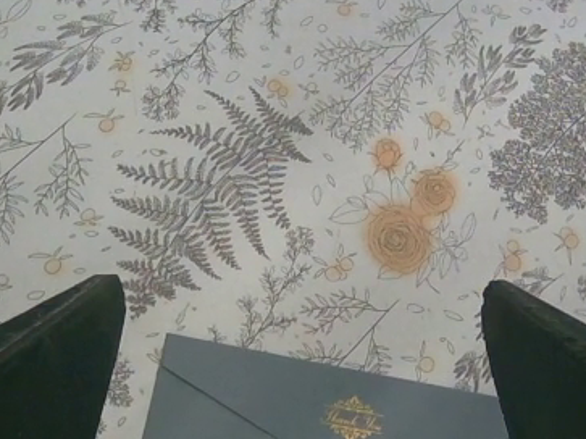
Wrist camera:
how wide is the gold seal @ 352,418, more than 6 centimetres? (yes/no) no
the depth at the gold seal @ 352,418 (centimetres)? The gold seal @ 352,418 sits about 35.4 centimetres away.
